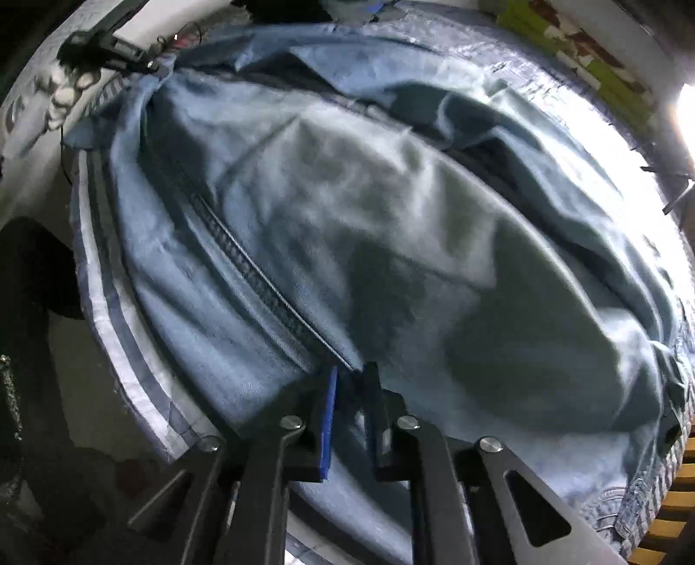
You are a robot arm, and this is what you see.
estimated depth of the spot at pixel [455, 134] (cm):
16.4
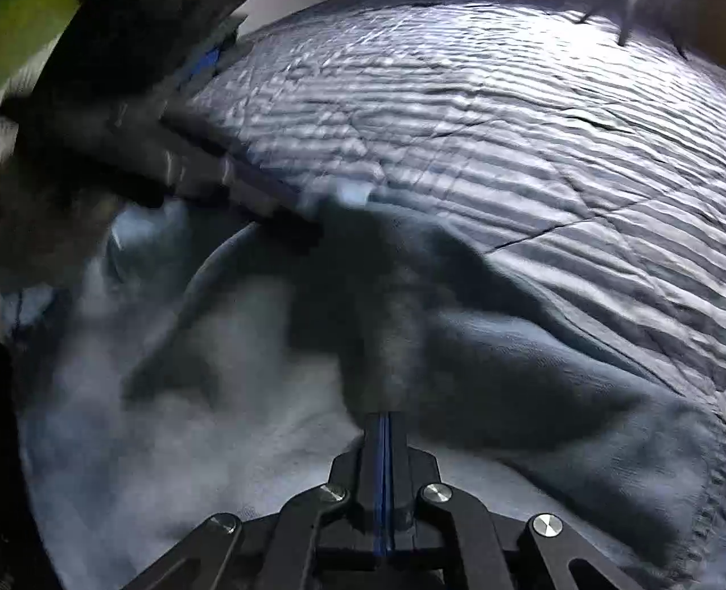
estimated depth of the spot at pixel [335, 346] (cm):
14.7
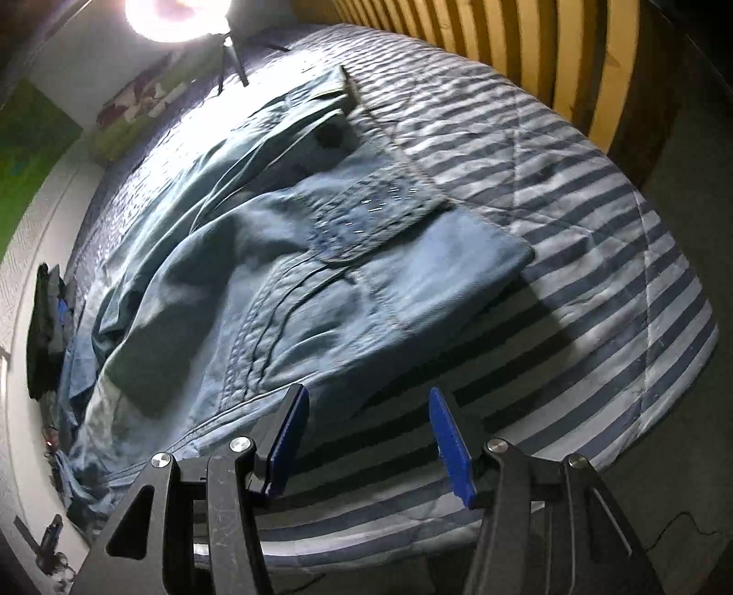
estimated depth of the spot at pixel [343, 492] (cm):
13.3
